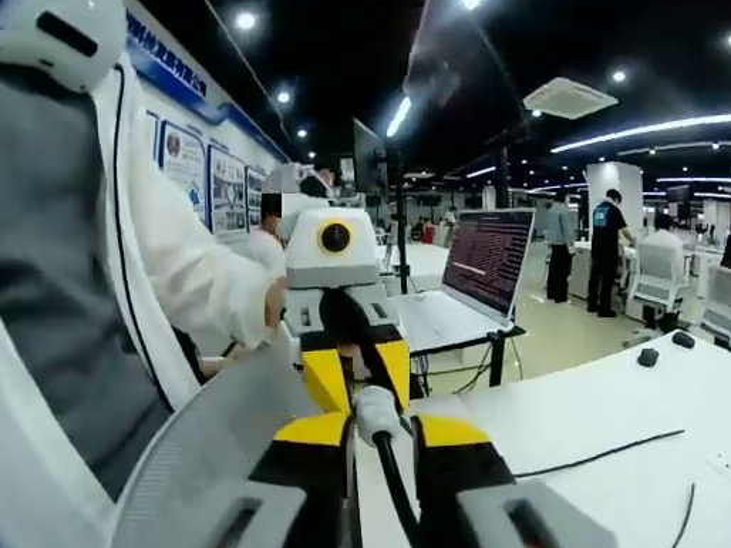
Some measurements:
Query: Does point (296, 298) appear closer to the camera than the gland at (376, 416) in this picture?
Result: No.
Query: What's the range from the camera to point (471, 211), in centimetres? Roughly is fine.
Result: Somewhere near 78 centimetres.
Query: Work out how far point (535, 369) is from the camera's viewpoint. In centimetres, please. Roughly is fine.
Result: Its depth is about 196 centimetres.
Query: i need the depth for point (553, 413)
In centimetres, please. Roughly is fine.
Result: Looks like 46 centimetres.
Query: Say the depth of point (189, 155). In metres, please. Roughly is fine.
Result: Somewhere near 1.87 metres.
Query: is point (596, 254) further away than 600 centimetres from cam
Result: No.
